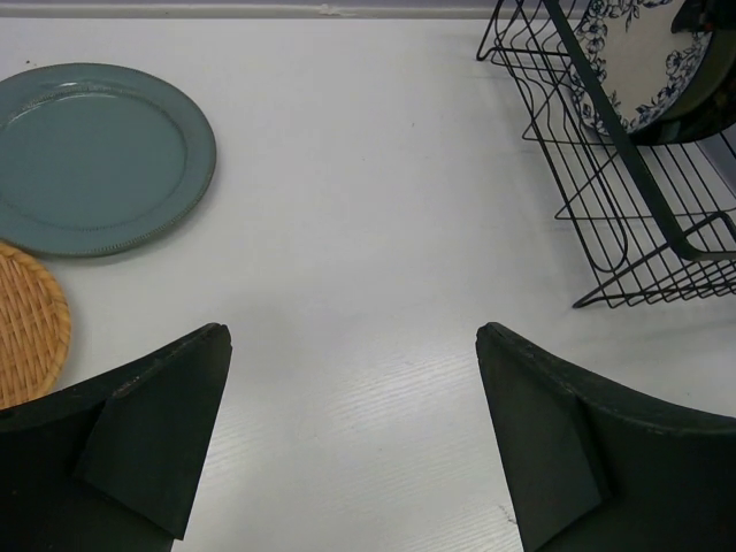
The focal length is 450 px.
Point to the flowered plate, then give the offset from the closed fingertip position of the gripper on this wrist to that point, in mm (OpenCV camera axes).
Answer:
[631,69], offset (332, -283, 408)

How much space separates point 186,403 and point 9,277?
33.2 centimetres

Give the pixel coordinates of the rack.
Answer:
(644, 219)

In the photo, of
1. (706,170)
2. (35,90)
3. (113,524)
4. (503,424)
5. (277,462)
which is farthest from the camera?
(706,170)

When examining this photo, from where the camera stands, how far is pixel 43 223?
0.375 meters

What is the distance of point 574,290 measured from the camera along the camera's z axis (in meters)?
0.498

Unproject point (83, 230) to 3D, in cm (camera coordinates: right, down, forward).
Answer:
(-24.7, -4.5, 38.2)

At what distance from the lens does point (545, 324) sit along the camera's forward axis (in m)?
0.468

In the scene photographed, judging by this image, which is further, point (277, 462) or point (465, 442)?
point (465, 442)

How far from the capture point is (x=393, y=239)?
0.465 meters

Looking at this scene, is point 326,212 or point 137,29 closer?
point 326,212

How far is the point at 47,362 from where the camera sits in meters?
0.329

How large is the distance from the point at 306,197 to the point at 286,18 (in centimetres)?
28.5

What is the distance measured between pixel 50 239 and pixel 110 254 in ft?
0.151

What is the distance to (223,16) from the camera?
563mm

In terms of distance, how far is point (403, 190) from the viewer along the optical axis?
1.638 ft

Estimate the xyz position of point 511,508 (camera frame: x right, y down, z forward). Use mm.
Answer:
(119, 192, 379)

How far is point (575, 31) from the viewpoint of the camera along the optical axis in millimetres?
633

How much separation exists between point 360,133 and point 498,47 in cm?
28.6
